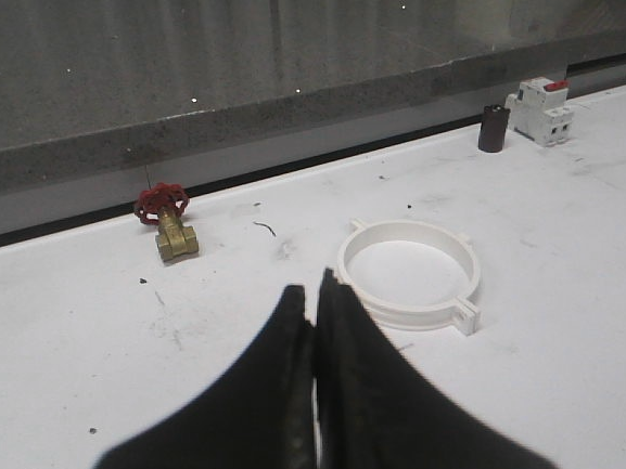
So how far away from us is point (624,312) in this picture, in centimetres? 42.6
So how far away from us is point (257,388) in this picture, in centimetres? 7.9
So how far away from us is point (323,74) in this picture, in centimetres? 60.7
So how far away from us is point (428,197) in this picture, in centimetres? 57.1
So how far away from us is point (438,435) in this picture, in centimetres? 6.6
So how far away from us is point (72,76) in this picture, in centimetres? 61.6
